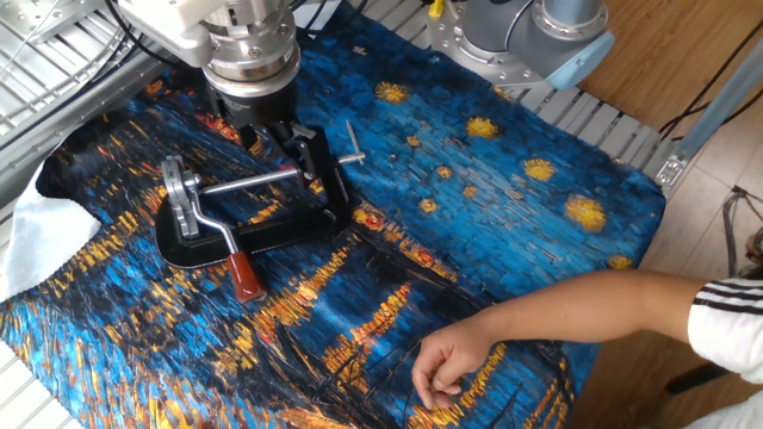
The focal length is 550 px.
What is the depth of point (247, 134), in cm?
63.9
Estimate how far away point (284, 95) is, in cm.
51.5
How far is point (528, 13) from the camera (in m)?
0.88
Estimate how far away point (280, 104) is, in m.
0.52
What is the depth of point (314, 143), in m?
0.54
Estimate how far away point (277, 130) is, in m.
0.56
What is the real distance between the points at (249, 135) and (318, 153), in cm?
12.9
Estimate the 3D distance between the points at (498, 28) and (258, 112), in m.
0.56
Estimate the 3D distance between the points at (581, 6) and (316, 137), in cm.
47.2
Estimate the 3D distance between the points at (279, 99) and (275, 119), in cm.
2.4
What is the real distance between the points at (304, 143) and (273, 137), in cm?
4.4
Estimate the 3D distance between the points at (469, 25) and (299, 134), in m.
0.56
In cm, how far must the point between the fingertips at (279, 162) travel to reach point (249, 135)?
4.7
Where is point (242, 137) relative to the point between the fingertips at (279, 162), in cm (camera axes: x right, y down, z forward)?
-4.1, -2.8, -1.1
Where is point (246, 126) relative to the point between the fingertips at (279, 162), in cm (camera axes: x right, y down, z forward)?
-3.5, -3.9, -1.6
